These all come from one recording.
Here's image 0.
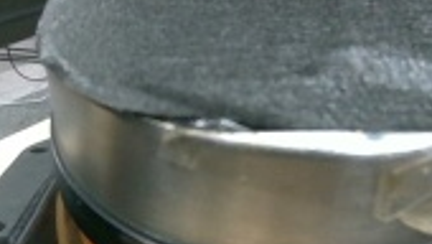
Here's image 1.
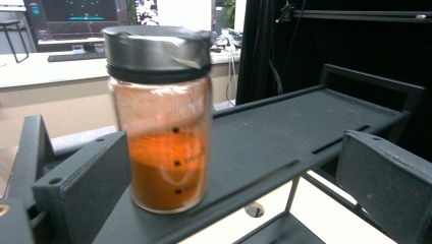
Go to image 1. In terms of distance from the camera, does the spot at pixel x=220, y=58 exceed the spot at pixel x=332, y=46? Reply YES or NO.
YES
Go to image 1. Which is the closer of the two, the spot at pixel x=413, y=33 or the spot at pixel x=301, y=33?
spot at pixel x=413, y=33
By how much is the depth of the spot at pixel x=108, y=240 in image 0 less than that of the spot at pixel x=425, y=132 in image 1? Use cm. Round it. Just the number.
72
